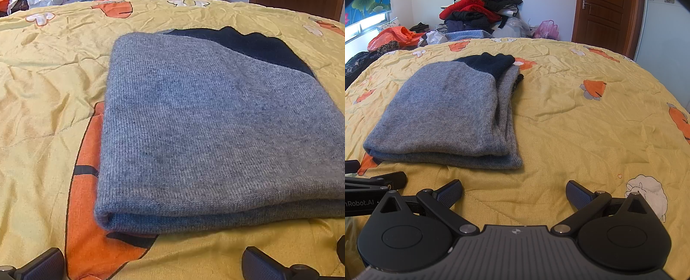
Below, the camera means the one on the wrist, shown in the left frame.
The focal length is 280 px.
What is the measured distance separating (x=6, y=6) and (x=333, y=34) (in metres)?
0.997

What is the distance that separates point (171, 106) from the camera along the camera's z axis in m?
0.203

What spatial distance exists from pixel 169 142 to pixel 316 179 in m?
0.097

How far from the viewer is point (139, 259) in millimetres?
138

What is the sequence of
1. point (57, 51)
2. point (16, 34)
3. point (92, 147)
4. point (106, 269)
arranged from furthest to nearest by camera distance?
point (16, 34) → point (57, 51) → point (92, 147) → point (106, 269)

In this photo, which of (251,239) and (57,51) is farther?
(57,51)

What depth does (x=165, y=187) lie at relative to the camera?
0.151 metres

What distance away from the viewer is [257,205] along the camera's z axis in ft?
0.481

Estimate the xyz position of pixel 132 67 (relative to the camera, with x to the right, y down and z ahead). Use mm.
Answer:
(-32, -61, 224)

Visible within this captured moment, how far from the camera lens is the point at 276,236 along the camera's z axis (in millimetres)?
151

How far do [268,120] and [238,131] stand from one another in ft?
0.101

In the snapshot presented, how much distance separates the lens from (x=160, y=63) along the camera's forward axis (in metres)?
0.228

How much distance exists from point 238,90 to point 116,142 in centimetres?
10.8

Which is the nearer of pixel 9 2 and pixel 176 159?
pixel 176 159

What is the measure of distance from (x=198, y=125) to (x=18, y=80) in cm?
23.3

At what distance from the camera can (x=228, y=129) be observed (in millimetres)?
194

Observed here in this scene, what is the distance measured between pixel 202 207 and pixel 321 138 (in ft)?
0.373

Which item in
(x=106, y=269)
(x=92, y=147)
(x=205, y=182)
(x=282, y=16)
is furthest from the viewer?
(x=282, y=16)

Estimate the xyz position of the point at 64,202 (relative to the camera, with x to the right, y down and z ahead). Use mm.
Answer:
(-69, 39, 164)

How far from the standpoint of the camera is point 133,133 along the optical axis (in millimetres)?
173

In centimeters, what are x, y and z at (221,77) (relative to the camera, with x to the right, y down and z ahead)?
(4.0, -5.1, 22.1)

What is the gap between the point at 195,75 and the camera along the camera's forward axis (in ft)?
0.722

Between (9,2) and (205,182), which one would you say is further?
(9,2)
